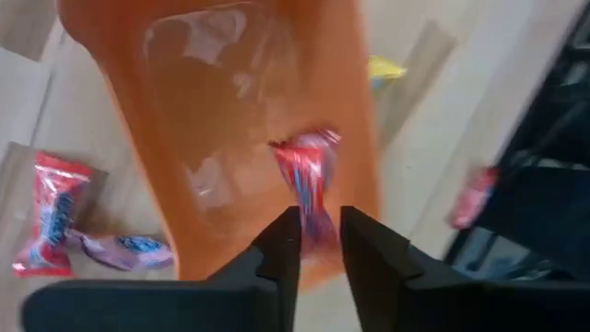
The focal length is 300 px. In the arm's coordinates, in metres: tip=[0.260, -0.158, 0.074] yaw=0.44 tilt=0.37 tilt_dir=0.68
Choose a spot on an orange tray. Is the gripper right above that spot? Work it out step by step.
Orange tray: at (231, 121)
Where the gripper would land: (265, 165)
Offset right in the picture: about -0.019 m
Offset up in the picture: about 0.028 m
Picture right, in the arm's axes = (cos(yaw), sin(yaw)) = (cos(0.44), sin(0.44)) = (0.905, 0.426)
Picture up, in the arm's axes = (-sin(yaw), cos(yaw)) = (-0.426, 0.905)
Move = offset right * picture right + offset up * picture up = -0.019 * (0.905, 0.426) + 0.028 * (-0.426, 0.905) = (-0.029, 0.017) m
Goal = tip + move = (0.260, -0.158) + (-0.029, 0.017) = (0.231, -0.141) m
Length of the move = sqrt((-0.029)^2 + 0.017^2) = 0.034 m
Lined up (within 0.02 m)? 0.034 >= 0.02, so no
